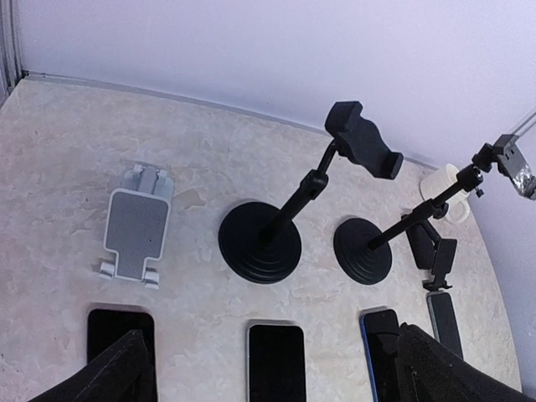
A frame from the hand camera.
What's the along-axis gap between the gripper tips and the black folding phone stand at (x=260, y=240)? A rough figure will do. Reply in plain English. The black folding phone stand at (x=260, y=240): 25 cm.
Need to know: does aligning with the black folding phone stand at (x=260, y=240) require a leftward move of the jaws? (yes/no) yes
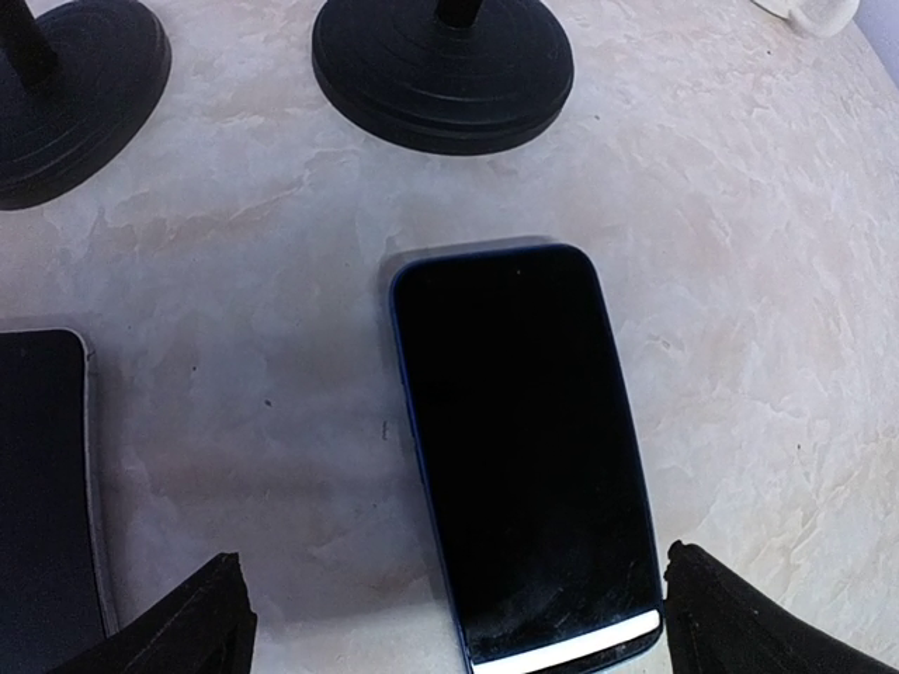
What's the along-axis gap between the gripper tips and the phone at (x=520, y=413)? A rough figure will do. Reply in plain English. The phone at (x=520, y=413): 6 cm.
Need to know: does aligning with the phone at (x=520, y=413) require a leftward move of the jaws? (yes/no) no
